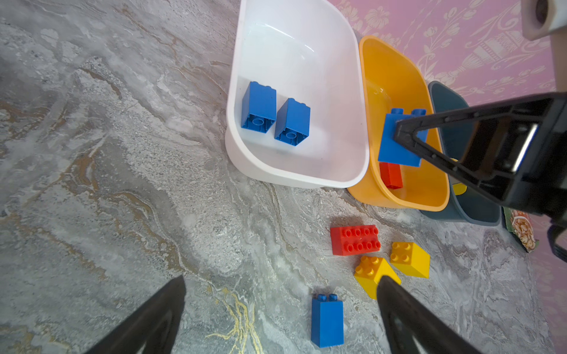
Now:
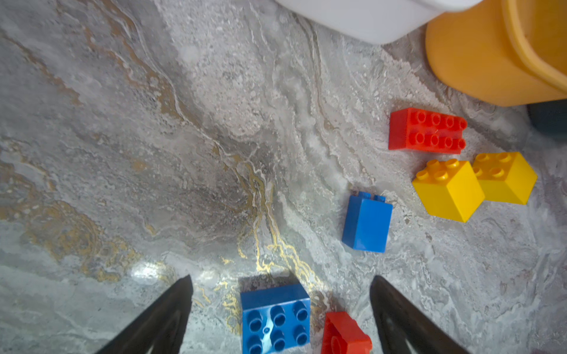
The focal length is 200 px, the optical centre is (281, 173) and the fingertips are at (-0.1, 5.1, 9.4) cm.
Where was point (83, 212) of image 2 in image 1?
out of view
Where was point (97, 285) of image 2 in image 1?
out of view
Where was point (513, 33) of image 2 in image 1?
[380, 185]
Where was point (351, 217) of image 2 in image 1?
[315, 319]
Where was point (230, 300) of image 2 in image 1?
out of view
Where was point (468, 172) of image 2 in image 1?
[386, 265]
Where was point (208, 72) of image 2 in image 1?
[203, 230]
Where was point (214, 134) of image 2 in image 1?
[208, 276]
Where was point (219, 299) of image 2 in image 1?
out of view
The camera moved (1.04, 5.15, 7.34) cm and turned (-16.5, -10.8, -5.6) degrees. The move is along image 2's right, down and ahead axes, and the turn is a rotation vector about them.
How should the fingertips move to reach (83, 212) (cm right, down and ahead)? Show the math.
In image 1: out of view, so can't triangulate
Depth by eye ≈ 11.8 cm
Right of the camera ≈ -11.8 cm
Down from the camera ≈ 2.2 cm
From the fingertips = (right, down, depth) - fingertips = (-11.8, 2.2, 11.8) - (-0.1, 5.1, 9.4) = (-11.7, -2.9, 2.4) cm
Is that point where the fingertips would close? no
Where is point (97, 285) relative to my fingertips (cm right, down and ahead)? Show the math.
In image 1: out of view, so can't triangulate
Depth by eye ≈ 12.2 cm
Right of the camera ≈ -11.3 cm
Down from the camera ≈ 6.4 cm
From the fingertips = (right, down, depth) - fingertips = (-11.3, 6.4, 12.2) - (-0.1, 5.1, 9.4) = (-11.2, 1.3, 2.8) cm
Is that point where the fingertips would close? no
